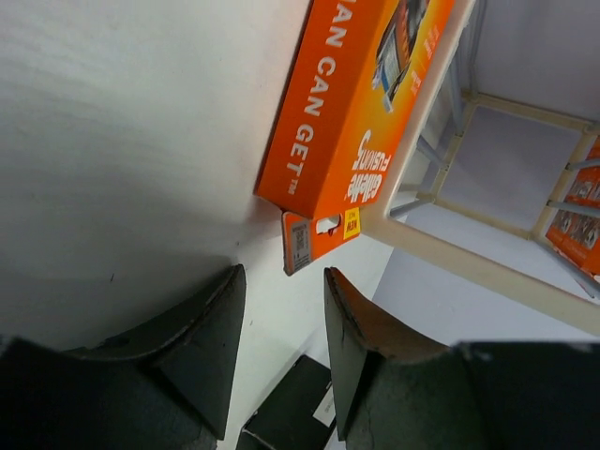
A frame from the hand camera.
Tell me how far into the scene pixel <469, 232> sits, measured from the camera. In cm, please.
Approximately 66.1 cm.
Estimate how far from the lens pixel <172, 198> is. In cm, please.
Approximately 10.0 cm.
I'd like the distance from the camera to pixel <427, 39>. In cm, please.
Approximately 17.0 cm.
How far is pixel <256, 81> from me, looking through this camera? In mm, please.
Approximately 112 mm.
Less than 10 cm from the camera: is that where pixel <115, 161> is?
Yep.
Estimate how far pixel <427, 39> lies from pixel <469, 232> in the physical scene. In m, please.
Approximately 0.558 m.
